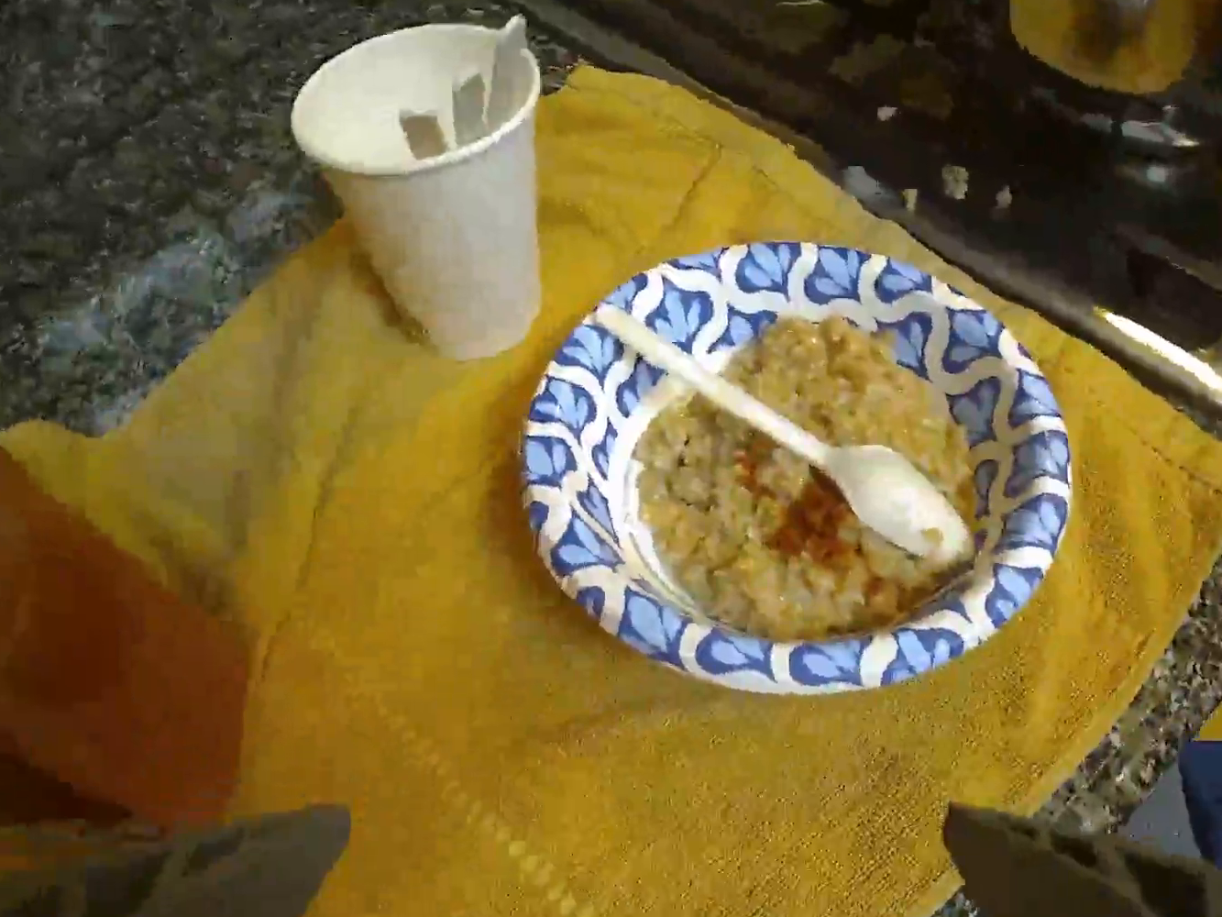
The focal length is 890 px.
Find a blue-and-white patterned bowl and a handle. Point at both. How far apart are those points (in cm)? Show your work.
Blue-and-white patterned bowl: at (711, 302), depth ~ 34.2 cm
Handle: at (613, 321), depth ~ 32.5 cm
Gap across the image ~ 3.9 cm
Depth gap = 34.2 - 32.5 = 1.7 cm
Straight-line distance = sqrt(gap across the image**2 + depth gap**2) = sqrt(3.9**2 + 1.7**2) = 4.3 cm
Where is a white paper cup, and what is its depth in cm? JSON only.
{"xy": [443, 226], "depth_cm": 30.2}
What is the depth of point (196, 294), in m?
0.419
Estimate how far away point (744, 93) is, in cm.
44.4
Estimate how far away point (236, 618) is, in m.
0.311
